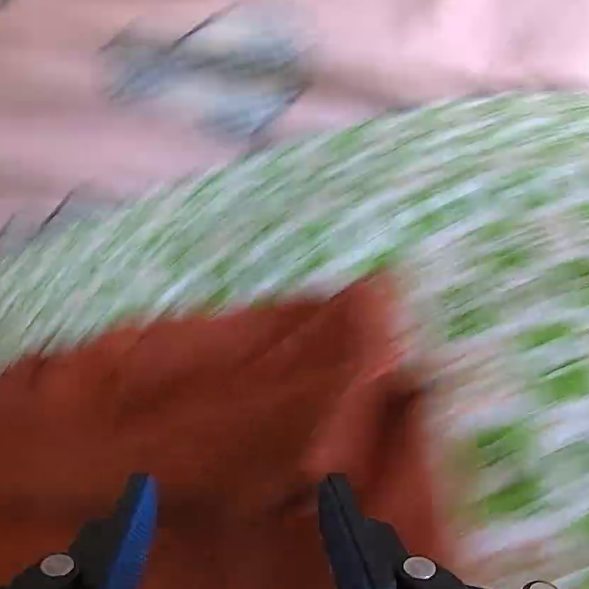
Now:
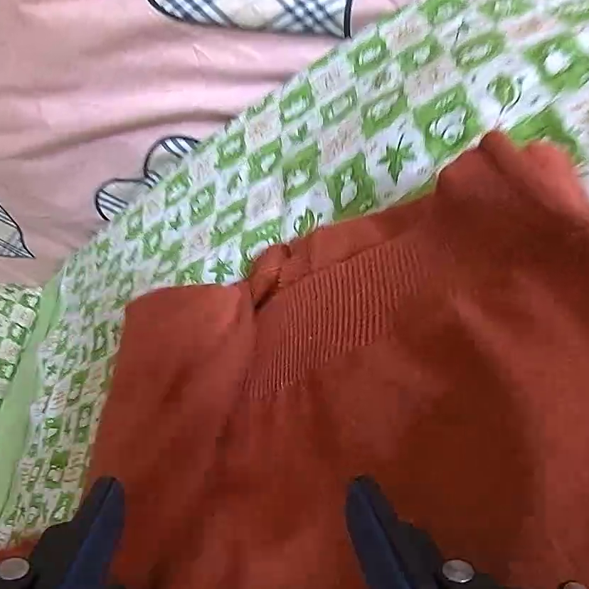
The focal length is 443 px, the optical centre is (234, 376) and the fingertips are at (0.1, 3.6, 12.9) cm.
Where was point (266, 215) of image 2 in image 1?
[138, 295]
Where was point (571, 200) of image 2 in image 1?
[389, 319]
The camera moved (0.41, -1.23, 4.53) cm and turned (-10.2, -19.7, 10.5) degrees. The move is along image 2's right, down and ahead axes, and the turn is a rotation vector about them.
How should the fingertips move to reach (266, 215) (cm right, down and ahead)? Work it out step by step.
Same point in image 1: (138, 295)
Lens distortion: small
Without the rotation = (138, 295) rotated by (10.2, 19.7, -10.5) degrees = (270, 218)
Disparity in x = 270 − 266 = 4 px, too small to triangulate
Estimated depth ≈ 31.2 cm
Right of the camera ≈ 2.4 cm
Down from the camera ≈ -11.9 cm
From the fingertips = (right, down, depth) − fingertips = (2.4, -11.9, 31.2) − (0.1, 3.6, 12.9) = (2.3, -15.5, 18.3) cm
If I closed now, would that point be between the fingertips? no
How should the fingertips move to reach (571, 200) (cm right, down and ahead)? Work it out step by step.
Same point in image 1: (389, 319)
Lens distortion: too large to triangulate
Estimated depth ≈ 11.4 cm
Right of the camera ≈ 12.1 cm
Down from the camera ≈ -6.3 cm
From the fingertips = (right, down, depth) − fingertips = (12.1, -6.3, 11.4) − (0.1, 3.6, 12.9) = (12.0, -9.9, -1.5) cm
If I closed now, would that point be between the fingertips? no
